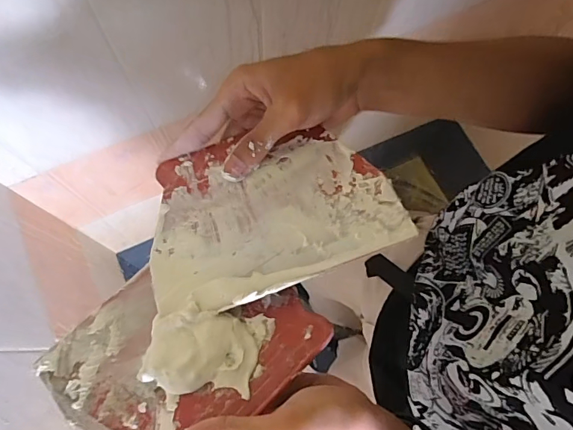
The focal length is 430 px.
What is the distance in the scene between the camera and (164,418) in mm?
252

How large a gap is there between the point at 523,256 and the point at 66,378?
0.320 m

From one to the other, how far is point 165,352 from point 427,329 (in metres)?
0.231

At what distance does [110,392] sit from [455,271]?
303 millimetres

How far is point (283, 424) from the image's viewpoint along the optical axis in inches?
8.96

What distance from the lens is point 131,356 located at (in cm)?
27.3

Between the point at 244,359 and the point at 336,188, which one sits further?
the point at 336,188

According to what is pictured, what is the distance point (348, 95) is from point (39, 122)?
47.9cm

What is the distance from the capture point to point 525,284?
0.988ft

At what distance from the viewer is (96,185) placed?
0.791m

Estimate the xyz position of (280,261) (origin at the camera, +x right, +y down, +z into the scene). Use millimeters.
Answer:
(-4, 30, 281)

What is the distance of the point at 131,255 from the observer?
128.7cm

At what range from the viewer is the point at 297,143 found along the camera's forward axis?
1.061 feet

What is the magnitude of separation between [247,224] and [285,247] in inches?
1.29

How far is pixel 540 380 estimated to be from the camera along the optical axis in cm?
24.4

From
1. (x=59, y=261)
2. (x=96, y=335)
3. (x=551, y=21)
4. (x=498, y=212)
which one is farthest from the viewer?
(x=551, y=21)

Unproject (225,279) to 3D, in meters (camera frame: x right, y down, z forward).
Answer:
(-0.041, 0.042, 0.280)

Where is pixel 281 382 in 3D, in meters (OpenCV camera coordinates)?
(-0.003, 0.101, 0.257)

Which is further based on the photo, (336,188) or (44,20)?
(44,20)

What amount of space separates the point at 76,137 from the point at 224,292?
0.507 meters

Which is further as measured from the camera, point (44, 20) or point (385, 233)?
point (44, 20)

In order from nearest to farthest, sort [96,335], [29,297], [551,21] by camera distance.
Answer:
[96,335] < [29,297] < [551,21]

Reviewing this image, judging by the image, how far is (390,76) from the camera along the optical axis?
0.327m
